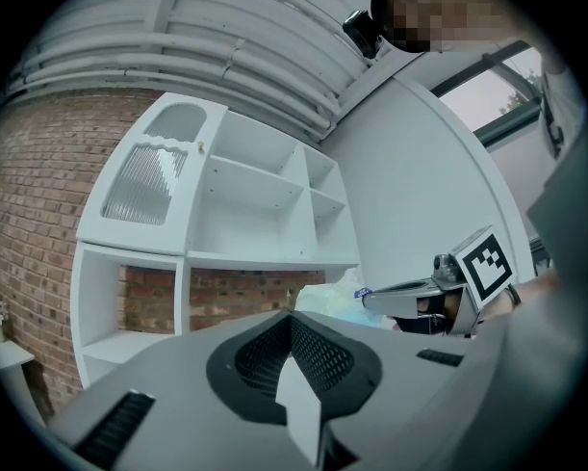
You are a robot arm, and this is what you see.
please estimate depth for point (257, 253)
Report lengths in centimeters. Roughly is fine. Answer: ~65 centimeters
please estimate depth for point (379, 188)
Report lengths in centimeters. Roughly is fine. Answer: ~90 centimeters
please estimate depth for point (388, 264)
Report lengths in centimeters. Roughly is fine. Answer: ~79 centimeters
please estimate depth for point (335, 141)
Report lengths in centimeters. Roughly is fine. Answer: ~130 centimeters
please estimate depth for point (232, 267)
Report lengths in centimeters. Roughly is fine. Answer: ~50 centimeters
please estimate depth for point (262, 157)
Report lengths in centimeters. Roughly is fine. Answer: ~77 centimeters
